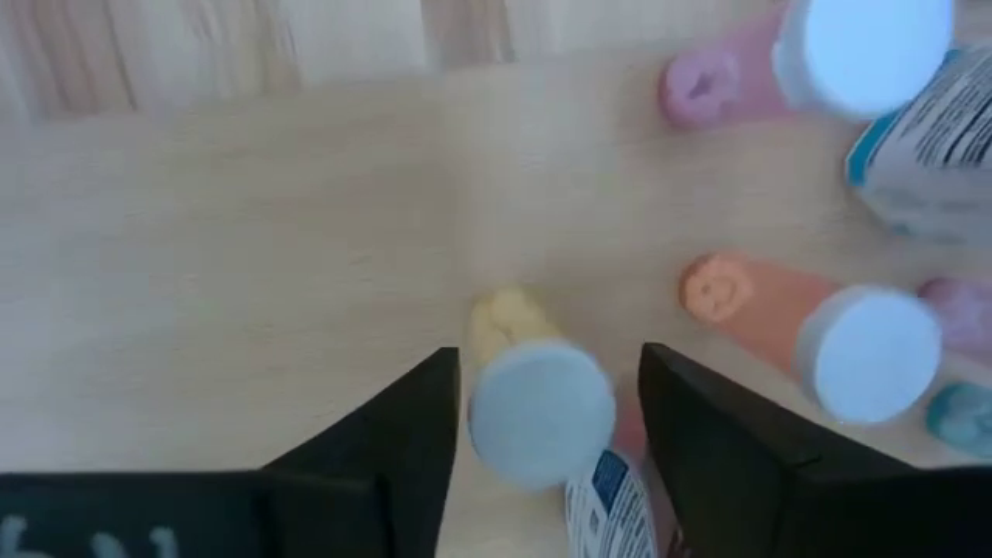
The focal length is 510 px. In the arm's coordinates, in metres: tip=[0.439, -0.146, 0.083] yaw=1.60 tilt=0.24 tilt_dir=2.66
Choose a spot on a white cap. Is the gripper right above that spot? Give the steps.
White cap: at (533, 406)
Spot straight below the gripper: (552, 366)
Offset right in the image ≈ -0.007 m
Offset up in the image ≈ -0.001 m
Image right, in the arm's axes = (cos(yaw), sin(yaw)) = (cos(1.60), sin(1.60)) = (-0.029, 1.000)
Image up, in the arm's axes = (-sin(yaw), cos(yaw)) = (-1.000, -0.029)
Move = offset right × image right + offset up × image up = -0.007 × (-0.029, 1.000) + (-0.001) × (-1.000, -0.029) = (0.001, -0.007) m
New position = tip + move = (0.439, -0.146) + (0.001, -0.007) = (0.440, -0.153) m
Length of the move = √(0.001² + (-0.007)²) = 0.007 m
Lined up (within 0.02 m)? 0.007 < 0.02, so yes
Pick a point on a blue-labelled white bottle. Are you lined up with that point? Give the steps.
Blue-labelled white bottle: at (930, 140)
Spot straight below the gripper: (552, 366)
Offset right in the image ≈ 0.099 m
Offset up in the image ≈ 0.050 m
Image right, in the arm's axes = (cos(yaw), sin(yaw)) = (cos(1.60), sin(1.60)) = (-0.029, 1.000)
Image up, in the arm's axes = (-sin(yaw), cos(yaw)) = (-1.000, -0.029)
Move = offset right × image right + offset up × image up = 0.099 × (-0.029, 1.000) + 0.050 × (-1.000, -0.029) = (-0.053, 0.098) m
New position = tip + move = (0.439, -0.146) + (-0.053, 0.098) = (0.386, -0.048) m
Length of the move = √((-0.053)² + 0.098²) = 0.111 m
Lined up (within 0.02 m)? 0.111 ≥ 0.02, so no
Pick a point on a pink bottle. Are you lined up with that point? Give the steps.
Pink bottle: at (806, 62)
Spot straight below the gripper: (552, 366)
Offset right in the image ≈ 0.037 m
Offset up in the image ≈ 0.057 m
Image right, in the arm's axes = (cos(yaw), sin(yaw)) = (cos(1.60), sin(1.60)) = (-0.029, 1.000)
Image up, in the arm's axes = (-sin(yaw), cos(yaw)) = (-1.000, -0.029)
Move = offset right × image right + offset up × image up = 0.037 × (-0.029, 1.000) + 0.057 × (-1.000, -0.029) = (-0.058, 0.035) m
New position = tip + move = (0.439, -0.146) + (-0.058, 0.035) = (0.381, -0.111) m
Length of the move = √((-0.058)² + 0.035²) = 0.068 m
Lined up (within 0.02 m)? 0.068 ≥ 0.02, so no
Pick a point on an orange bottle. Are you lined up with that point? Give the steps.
Orange bottle: at (806, 335)
Spot straight below the gripper: (552, 366)
Offset right in the image ≈ 0.047 m
Offset up in the image ≈ 0.009 m
Image right, in the arm's axes = (cos(yaw), sin(yaw)) = (cos(1.60), sin(1.60)) = (-0.029, 1.000)
Image up, in the arm's axes = (-sin(yaw), cos(yaw)) = (-1.000, -0.029)
Move = offset right × image right + offset up × image up = 0.047 × (-0.029, 1.000) + 0.009 × (-1.000, -0.029) = (-0.010, 0.047) m
New position = tip + move = (0.439, -0.146) + (-0.010, 0.047) = (0.429, -0.099) m
Length of the move = √((-0.010)² + 0.047²) = 0.048 m
Lined up (within 0.02 m)? 0.048 ≥ 0.02, so no
